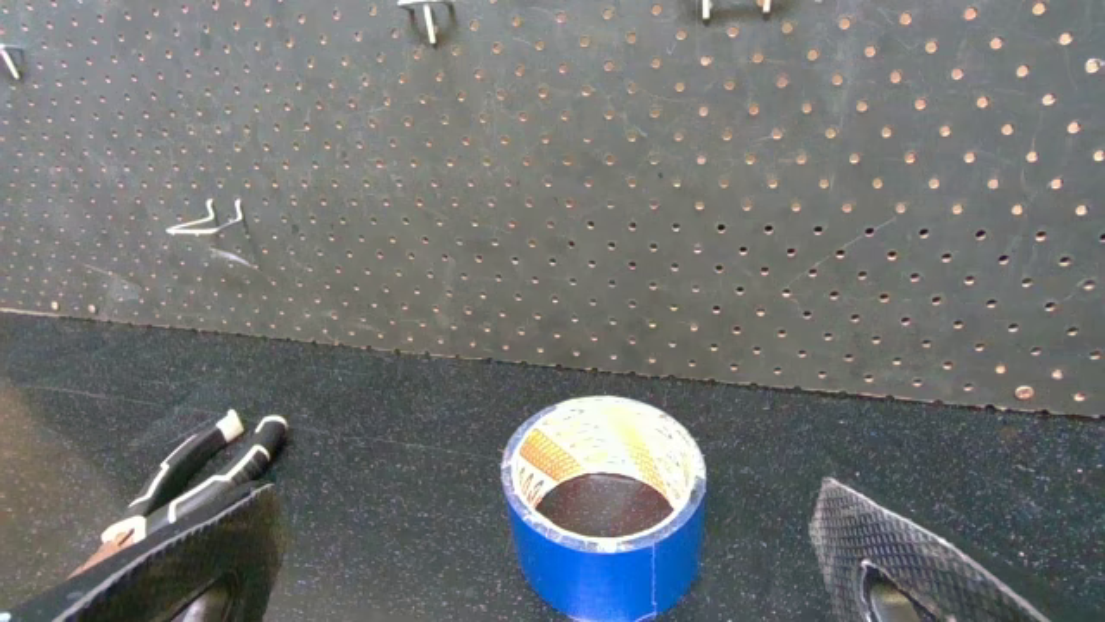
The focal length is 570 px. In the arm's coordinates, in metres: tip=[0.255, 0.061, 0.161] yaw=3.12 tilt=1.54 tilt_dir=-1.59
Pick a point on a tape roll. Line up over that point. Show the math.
Tape roll: at (618, 577)
Going straight down, the gripper lands: below the image
Error right in the image ~ 0.014 m
Error up in the image ~ 0.071 m
Image right, in the arm's axes = (cos(yaw), sin(yaw)) = (cos(3.12), sin(3.12)) = (-1.000, 0.022)
Image up, in the arm's axes = (-sin(yaw), cos(yaw)) = (-0.022, -1.000)
Move = error right * image right + error up * image up = 0.014 * (-1.000, 0.022) + 0.071 * (-0.022, -1.000) = (-0.016, -0.071) m
Target = tip + move = (0.255, 0.061) + (-0.016, -0.071) = (0.239, -0.010) m
Length of the move = sqrt((-0.016)**2 + (-0.071)**2) = 0.073 m
Lined up before moving (within 0.02 m)? 0.073 >= 0.02, so no
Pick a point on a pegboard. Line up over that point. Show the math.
Pegboard: at (772, 199)
Going straight down, the gripper lands: below the image
Error right in the image ~ 0.119 m
Error up in the image ~ 0.242 m
Image right, in the arm's axes = (cos(yaw), sin(yaw)) = (cos(3.12), sin(3.12)) = (-1.000, 0.022)
Image up, in the arm's axes = (-sin(yaw), cos(yaw)) = (-0.022, -1.000)
Move = error right * image right + error up * image up = 0.119 * (-1.000, 0.022) + 0.242 * (-0.022, -1.000) = (-0.124, -0.239) m
Target = tip + move = (0.255, 0.061) + (-0.124, -0.239) = (0.131, -0.178) m
Length of the move = sqrt((-0.124)**2 + (-0.239)**2) = 0.269 m
Lined up before moving (within 0.02 m)? 0.269 >= 0.02, so no
